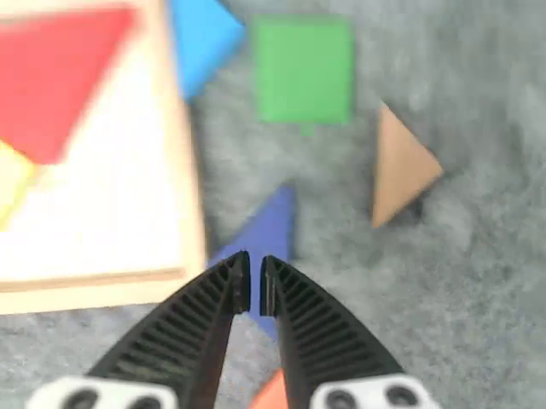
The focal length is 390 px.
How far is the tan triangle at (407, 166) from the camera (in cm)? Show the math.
Actual size ≈ 2.5 cm
Endpoints: (377, 165), (442, 169)
Apparent size = √((442 − 377)² + (169 − 165)²) = 65 px
Depth = focal length × actual size / apparent size = 390 × 2.5 / 65 = 15.0 cm
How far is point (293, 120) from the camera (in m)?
0.150
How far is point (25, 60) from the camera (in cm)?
14.5
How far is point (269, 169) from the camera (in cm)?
16.1
